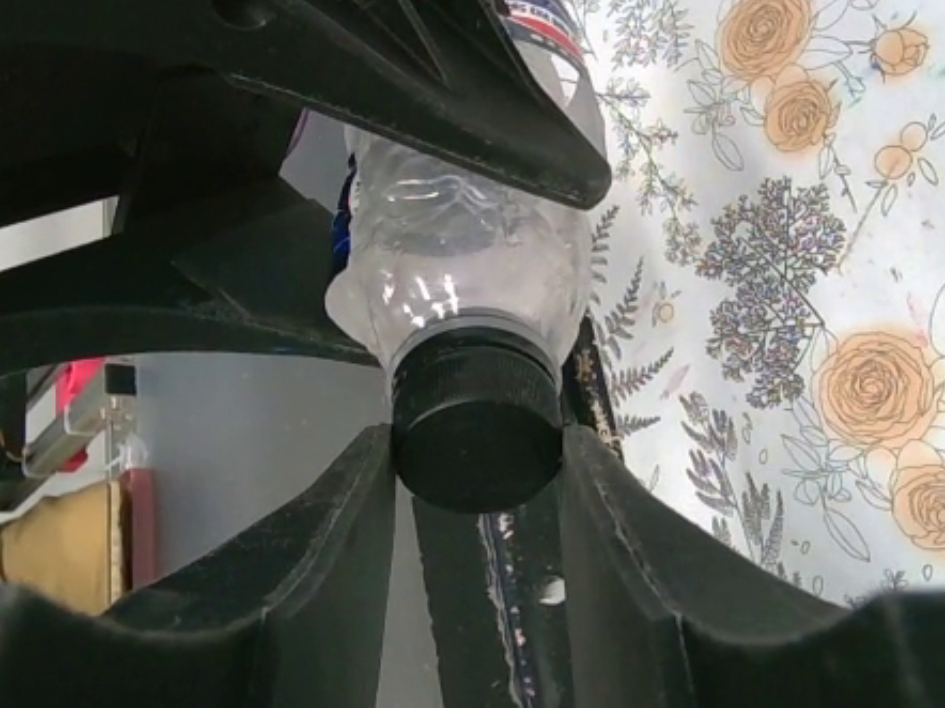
Query: Is the black cap @ [475, 394] under 60 millimetres across? Format: JSON
Result: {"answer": true}
Query: Assuming the black cap @ [475, 394] stays put, should the bottle be carried down or up in the picture to reach it? Format: JSON
Result: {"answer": "down"}
